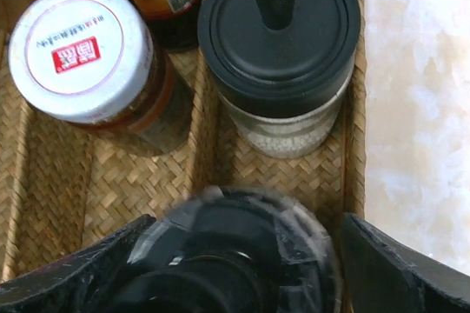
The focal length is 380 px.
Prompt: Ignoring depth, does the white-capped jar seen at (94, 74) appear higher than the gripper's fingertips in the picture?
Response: Yes.

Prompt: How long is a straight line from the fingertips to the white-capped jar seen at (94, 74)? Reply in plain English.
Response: Distance from the fingertips to the white-capped jar seen at (94, 74): 90 mm.

